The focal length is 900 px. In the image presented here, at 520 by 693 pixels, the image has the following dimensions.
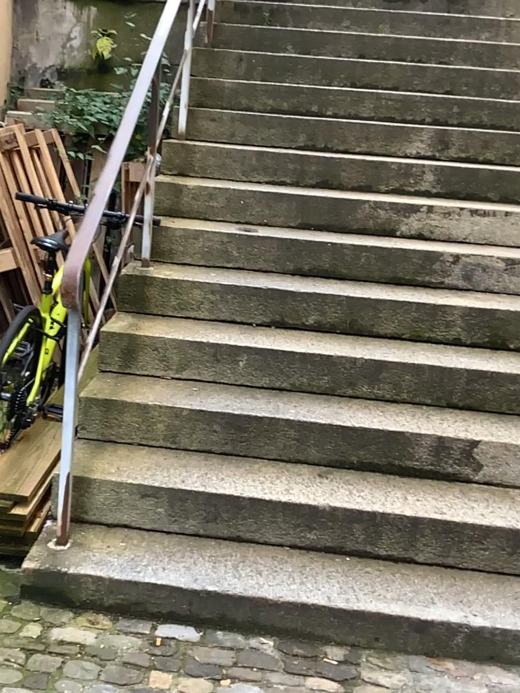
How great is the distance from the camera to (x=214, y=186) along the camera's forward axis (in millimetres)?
4353

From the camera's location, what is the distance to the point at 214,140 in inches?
185

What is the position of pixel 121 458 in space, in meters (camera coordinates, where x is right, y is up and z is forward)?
(-0.47, -0.38, 3.07)

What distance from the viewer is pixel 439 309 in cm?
373

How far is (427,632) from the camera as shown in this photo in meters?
2.66

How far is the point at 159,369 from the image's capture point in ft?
11.2

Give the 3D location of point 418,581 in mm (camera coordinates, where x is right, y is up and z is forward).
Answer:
(482, -716, 2797)

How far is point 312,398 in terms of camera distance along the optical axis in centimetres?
338

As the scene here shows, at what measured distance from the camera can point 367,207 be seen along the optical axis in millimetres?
4323

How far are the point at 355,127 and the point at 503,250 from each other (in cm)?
127

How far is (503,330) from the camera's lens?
3.73 metres

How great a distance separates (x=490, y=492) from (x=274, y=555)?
78 centimetres

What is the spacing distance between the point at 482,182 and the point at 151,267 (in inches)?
69.0

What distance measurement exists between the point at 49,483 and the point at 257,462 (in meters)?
0.72

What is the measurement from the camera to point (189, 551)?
112 inches

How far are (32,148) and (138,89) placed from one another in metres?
1.19

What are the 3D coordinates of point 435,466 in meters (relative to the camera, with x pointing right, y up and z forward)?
(0.61, -0.42, 3.18)

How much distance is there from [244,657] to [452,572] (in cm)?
74
